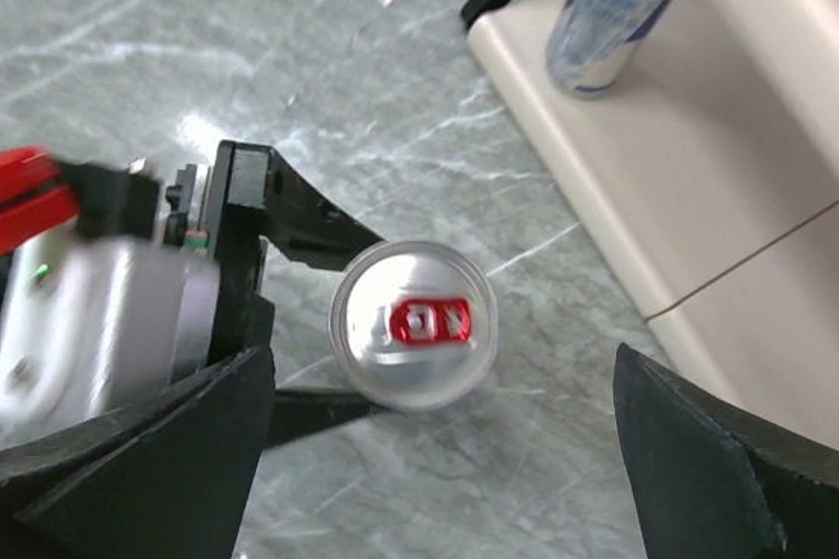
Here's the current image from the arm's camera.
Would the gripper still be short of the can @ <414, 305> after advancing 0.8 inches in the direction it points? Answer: yep
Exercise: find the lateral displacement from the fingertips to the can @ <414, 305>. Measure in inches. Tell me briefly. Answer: To line the gripper up with the can @ <414, 305>, it needs to move 0.4 inches left.
